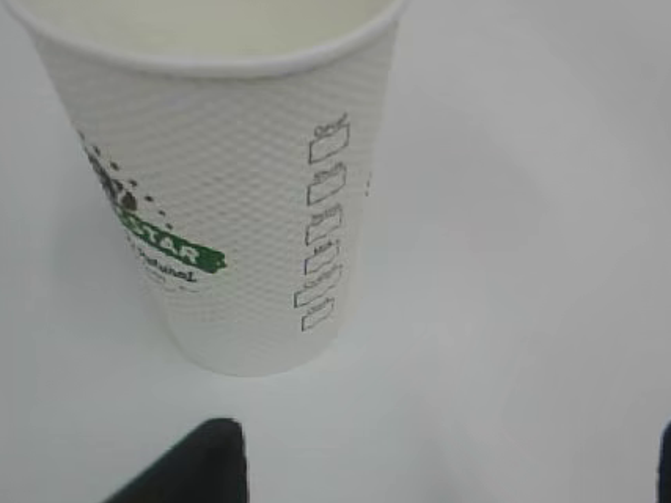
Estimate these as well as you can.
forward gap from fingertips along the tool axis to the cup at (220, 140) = 6.1 cm
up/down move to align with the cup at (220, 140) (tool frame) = Up 4.0 cm
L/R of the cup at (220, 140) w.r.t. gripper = Left
